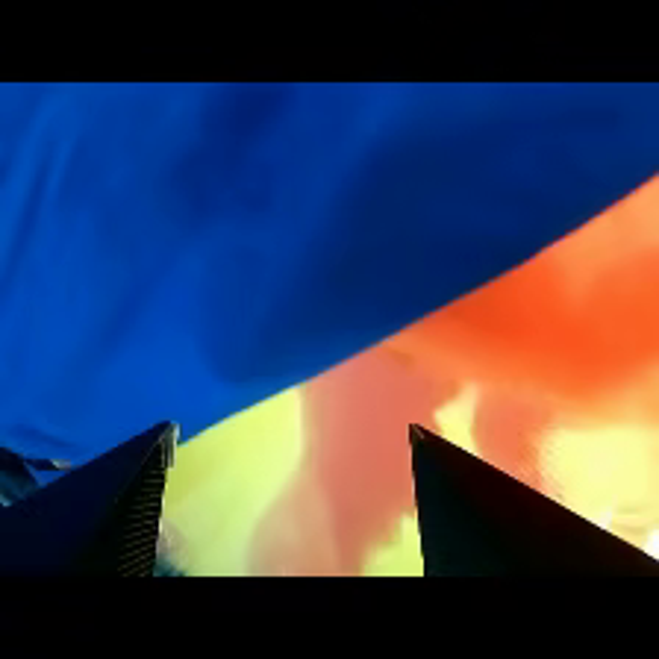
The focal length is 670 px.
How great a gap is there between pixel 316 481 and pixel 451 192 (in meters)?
0.09

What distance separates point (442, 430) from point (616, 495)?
0.04 m

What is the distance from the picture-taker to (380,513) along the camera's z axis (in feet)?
0.57

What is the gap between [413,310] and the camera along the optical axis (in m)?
0.15

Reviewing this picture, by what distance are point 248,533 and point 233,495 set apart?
1.3 centimetres

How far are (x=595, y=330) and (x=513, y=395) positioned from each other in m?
0.02

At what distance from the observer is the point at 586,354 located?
128 millimetres

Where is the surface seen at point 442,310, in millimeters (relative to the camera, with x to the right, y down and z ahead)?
(34, -12, 145)

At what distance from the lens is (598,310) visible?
0.410 ft

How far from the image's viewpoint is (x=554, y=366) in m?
0.13

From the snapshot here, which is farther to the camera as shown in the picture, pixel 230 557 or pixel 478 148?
pixel 230 557

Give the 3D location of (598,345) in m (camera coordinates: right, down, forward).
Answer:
(0.059, -0.004, 0.127)

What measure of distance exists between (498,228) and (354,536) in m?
0.09

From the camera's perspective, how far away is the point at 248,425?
7.78 inches

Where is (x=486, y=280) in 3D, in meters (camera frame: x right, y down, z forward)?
(0.041, -0.017, 0.137)

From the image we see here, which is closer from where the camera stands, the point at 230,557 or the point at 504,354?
the point at 504,354

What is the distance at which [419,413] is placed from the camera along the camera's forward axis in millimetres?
157

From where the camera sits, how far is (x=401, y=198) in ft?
0.47

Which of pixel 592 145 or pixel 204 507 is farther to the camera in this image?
pixel 204 507

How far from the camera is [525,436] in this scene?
5.57 inches
